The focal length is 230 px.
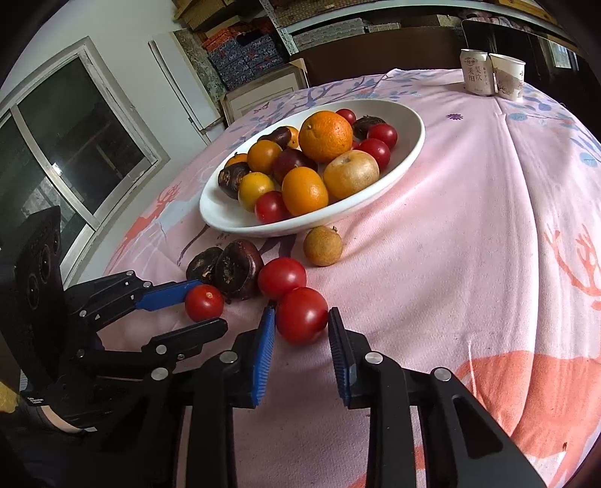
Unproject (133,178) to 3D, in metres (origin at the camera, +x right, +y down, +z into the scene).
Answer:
(-1.008, -0.464, 1.057)

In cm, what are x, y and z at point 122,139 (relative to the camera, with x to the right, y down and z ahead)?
(-108.0, -70.3, 93.9)

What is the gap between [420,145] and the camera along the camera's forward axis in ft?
0.474

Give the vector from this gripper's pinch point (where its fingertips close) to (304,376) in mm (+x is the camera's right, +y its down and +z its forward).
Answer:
(0, 30, -13)

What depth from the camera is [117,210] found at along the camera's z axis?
97.2 cm

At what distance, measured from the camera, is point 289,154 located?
19.2 centimetres

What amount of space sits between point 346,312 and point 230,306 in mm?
91

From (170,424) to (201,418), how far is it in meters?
0.016

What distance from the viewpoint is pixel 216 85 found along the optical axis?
1.233 m

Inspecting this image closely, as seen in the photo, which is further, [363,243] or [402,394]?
[363,243]

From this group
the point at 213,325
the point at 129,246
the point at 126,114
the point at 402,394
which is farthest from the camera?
the point at 126,114

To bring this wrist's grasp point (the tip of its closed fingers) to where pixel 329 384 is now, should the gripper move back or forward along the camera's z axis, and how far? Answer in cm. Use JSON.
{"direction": "back", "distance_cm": 2.1}

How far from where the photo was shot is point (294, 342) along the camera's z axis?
0.394 feet

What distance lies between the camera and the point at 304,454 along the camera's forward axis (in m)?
0.085

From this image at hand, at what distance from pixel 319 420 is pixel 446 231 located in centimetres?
14.1

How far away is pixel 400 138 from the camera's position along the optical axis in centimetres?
19.5

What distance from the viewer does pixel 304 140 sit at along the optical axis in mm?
173

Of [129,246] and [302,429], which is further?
[129,246]

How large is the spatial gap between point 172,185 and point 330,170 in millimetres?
418

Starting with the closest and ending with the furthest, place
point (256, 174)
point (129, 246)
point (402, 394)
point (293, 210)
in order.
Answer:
point (402, 394), point (293, 210), point (256, 174), point (129, 246)

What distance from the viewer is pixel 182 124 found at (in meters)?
1.155

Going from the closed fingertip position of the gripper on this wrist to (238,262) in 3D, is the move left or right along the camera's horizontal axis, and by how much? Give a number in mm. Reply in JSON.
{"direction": "left", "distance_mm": 44}

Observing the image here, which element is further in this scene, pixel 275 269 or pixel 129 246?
pixel 129 246

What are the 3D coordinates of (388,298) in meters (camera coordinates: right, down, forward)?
(0.051, 0.025, 0.128)

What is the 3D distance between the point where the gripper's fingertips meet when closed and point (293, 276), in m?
0.027

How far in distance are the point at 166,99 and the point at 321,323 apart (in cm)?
158.6

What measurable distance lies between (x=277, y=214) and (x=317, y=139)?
68 millimetres
